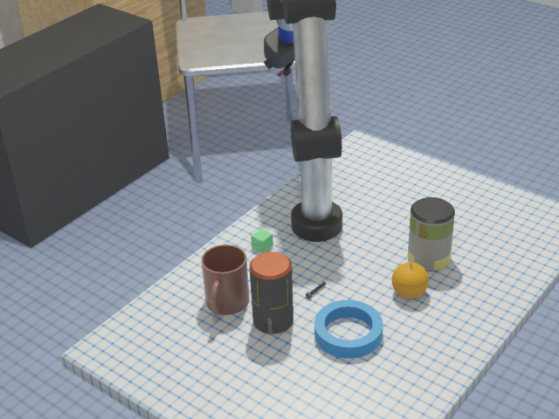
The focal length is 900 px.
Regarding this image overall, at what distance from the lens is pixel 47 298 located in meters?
2.777

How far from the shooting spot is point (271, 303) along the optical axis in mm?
1397

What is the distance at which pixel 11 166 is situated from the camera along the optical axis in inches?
109.88

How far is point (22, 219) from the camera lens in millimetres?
2914

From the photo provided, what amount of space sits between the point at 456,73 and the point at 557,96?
1.432ft

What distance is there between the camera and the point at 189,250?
294.4 cm

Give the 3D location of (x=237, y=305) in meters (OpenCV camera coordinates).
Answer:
(-0.069, 0.156, 1.474)

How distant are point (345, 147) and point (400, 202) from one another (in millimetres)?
221

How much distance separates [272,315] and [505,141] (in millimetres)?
2221

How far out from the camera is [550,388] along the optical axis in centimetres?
241.8

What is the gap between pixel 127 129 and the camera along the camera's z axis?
3.156 metres

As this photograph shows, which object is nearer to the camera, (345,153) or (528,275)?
(528,275)

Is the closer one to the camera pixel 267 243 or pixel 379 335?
pixel 379 335

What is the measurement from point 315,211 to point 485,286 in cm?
32.1

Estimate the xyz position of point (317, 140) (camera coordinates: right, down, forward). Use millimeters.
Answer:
(64, -115, 1515)

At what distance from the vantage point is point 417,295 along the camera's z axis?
1.475 m

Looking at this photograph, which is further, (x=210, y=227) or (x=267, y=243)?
(x=210, y=227)

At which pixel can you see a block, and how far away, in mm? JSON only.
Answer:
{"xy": [262, 240], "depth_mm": 1592}
